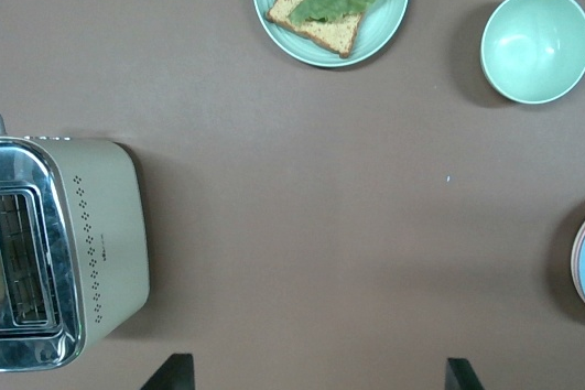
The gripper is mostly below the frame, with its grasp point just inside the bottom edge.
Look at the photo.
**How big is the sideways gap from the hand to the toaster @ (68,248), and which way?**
27.8 cm to the left, more or less.

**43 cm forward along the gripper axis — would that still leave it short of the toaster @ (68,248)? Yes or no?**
no

